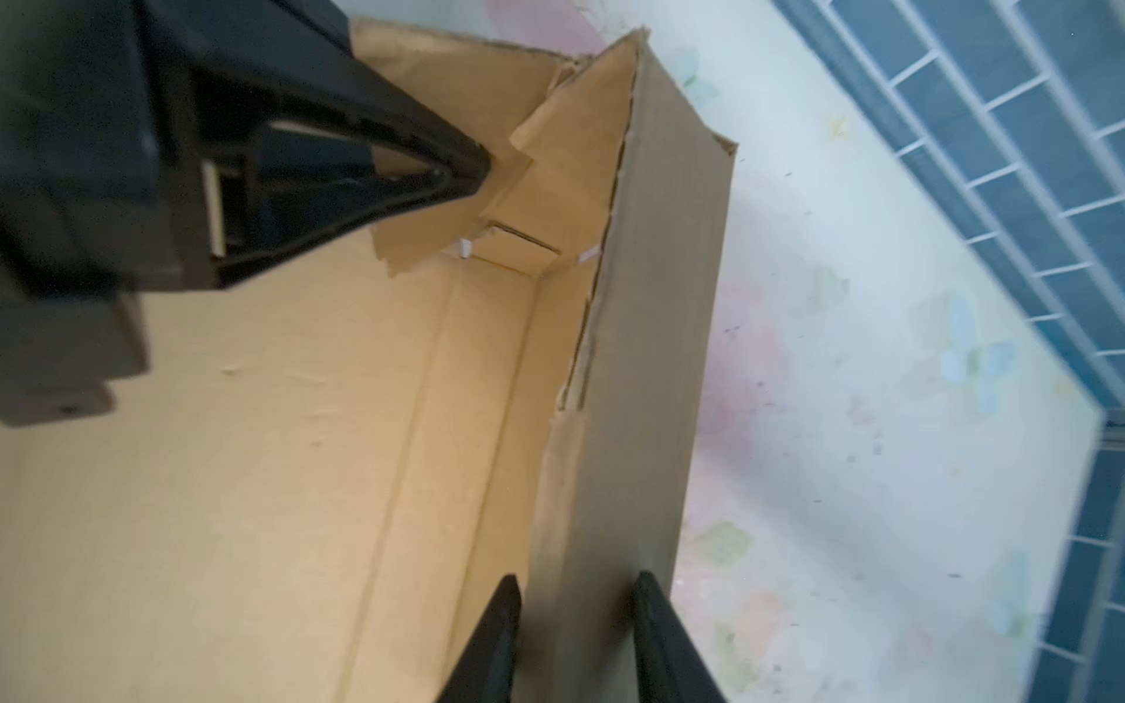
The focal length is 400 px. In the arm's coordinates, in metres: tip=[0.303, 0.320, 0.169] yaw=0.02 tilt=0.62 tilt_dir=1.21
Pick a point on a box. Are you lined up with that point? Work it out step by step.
Box: pixel (416, 426)
Going straight down, the gripper lands at: (567, 595)
Offset right in the image ≈ -0.050 m
Offset up in the image ≈ 0.032 m
Image right, in the arm's axes = (cos(yaw), sin(yaw)) = (cos(0.02), sin(0.02)) = (1.000, 0.020)
Image up, in the arm's axes = (-sin(yaw), cos(yaw)) = (-0.020, 1.000)
Move = offset right · image right + offset up · image up = -0.050 · (1.000, 0.020) + 0.032 · (-0.020, 1.000) = (-0.051, 0.031) m
Goal = tip + move = (0.303, 0.320) + (-0.051, 0.031) = (0.252, 0.351) m
Length of the move = √((-0.051)² + 0.031²) = 0.060 m
Lined up (within 0.02 m)? 0.060 ≥ 0.02, so no
